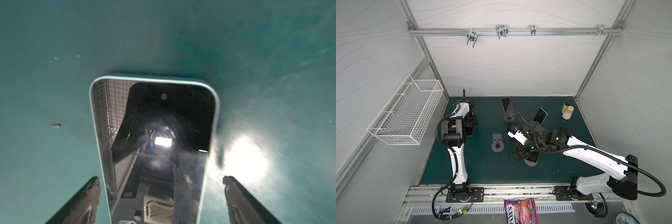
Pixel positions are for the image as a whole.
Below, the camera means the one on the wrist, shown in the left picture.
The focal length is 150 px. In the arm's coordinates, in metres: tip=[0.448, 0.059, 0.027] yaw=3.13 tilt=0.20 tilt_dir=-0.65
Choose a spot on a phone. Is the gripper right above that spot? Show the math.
Phone: at (153, 134)
Spot straight below the gripper: (163, 168)
Error right in the picture ≈ -0.007 m
Error up in the picture ≈ 0.025 m
Picture right, in the arm's axes = (cos(yaw), sin(yaw)) = (cos(3.13), sin(3.13)) = (-1.000, 0.012)
Picture up, in the arm's axes = (-sin(yaw), cos(yaw)) = (-0.012, -1.000)
Move = error right * picture right + error up * picture up = -0.007 * (-1.000, 0.012) + 0.025 * (-0.012, -1.000) = (0.007, -0.025) m
New position = tip + move = (0.448, 0.059) + (0.007, -0.025) = (0.455, 0.034) m
Distance to move = sqrt(0.007^2 + (-0.025)^2) = 0.026 m
Lined up (within 0.02 m)? 0.026 >= 0.02, so no
